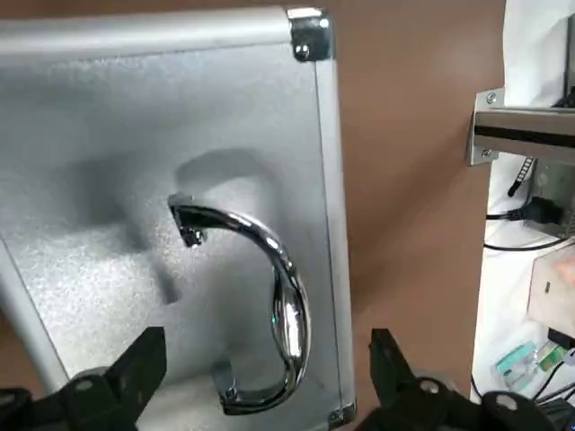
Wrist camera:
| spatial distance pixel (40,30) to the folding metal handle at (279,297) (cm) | 13.3 |
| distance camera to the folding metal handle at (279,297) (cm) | 16.0 |
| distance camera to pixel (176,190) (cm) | 14.3 |
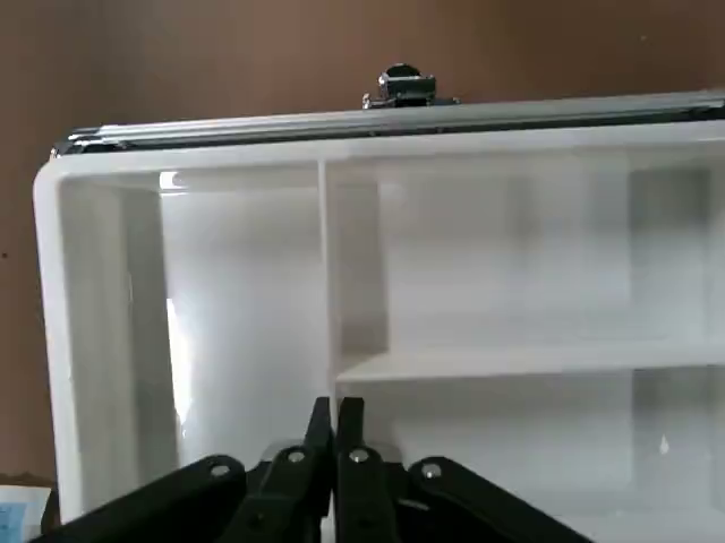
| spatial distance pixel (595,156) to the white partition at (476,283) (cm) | 5.9 |
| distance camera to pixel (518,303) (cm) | 16.6 |
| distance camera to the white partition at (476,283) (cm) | 16.6 |
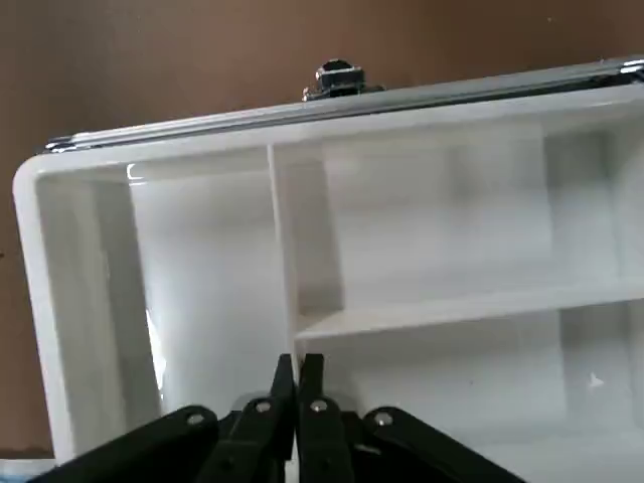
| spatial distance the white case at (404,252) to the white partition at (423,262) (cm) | 0.9 |
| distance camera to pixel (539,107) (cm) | 13.9 |
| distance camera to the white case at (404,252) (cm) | 16.7 |
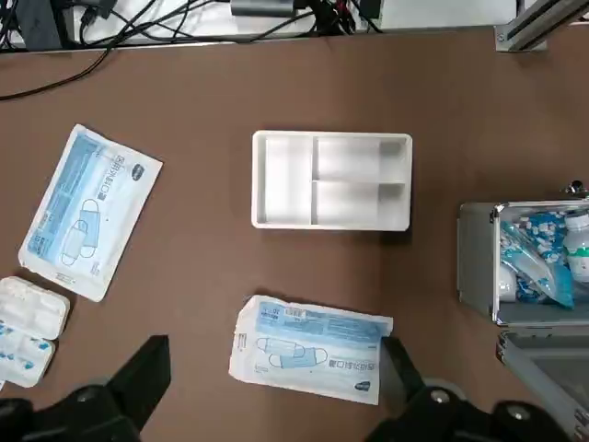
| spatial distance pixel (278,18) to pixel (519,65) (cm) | 38.2 |
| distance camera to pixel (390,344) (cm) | 12.9 |
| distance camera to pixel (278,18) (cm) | 54.8 |
